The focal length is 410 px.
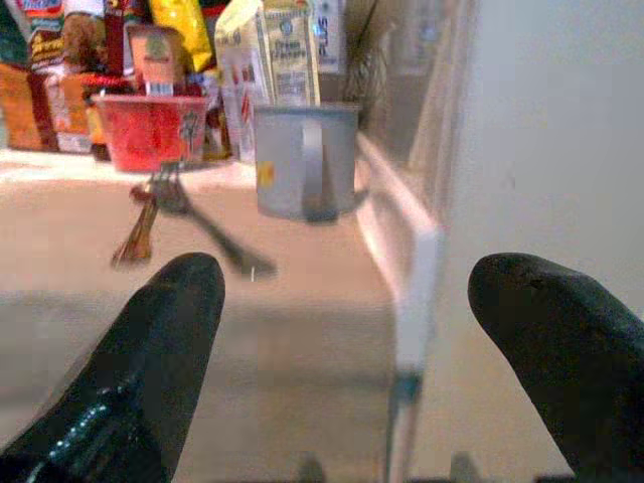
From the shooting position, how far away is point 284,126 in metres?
0.276

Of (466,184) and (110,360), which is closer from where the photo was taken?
(110,360)

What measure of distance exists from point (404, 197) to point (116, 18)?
52.0cm

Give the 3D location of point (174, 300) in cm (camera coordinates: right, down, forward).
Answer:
(-2.7, 1.2, 7.6)

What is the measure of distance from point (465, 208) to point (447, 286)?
35mm

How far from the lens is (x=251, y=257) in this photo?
226 millimetres

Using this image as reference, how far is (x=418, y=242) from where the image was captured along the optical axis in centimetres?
17.3

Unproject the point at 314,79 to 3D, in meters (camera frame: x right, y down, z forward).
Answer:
(-0.010, -0.187, 0.484)

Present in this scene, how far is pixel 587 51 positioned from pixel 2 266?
272mm

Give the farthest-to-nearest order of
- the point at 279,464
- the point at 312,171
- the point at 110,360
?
the point at 312,171 > the point at 279,464 > the point at 110,360

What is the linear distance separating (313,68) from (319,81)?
0.053ft

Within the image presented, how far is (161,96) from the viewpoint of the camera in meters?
0.479

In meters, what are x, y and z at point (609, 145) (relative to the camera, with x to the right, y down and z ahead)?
(0.107, -0.035, 0.152)

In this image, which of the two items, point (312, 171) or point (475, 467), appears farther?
point (312, 171)

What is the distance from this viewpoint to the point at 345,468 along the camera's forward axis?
0.711 ft

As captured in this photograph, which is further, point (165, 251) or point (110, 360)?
point (165, 251)

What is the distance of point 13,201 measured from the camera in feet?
1.055

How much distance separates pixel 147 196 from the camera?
330mm

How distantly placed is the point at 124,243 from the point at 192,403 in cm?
18.5

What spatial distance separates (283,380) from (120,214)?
0.600ft

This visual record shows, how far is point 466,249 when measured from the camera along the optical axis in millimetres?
168

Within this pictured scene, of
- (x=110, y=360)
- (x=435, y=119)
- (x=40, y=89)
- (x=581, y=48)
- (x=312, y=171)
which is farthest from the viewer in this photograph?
(x=40, y=89)

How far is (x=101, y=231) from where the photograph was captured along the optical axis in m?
0.258
